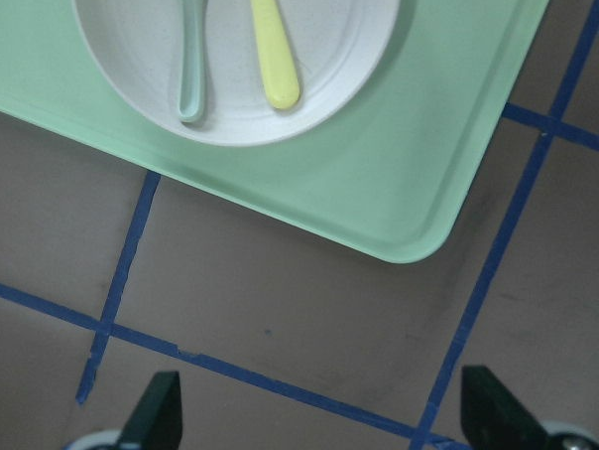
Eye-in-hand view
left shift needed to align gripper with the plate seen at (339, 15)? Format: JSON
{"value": false}
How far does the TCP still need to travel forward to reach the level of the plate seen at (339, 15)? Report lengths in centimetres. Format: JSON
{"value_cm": 15.6}
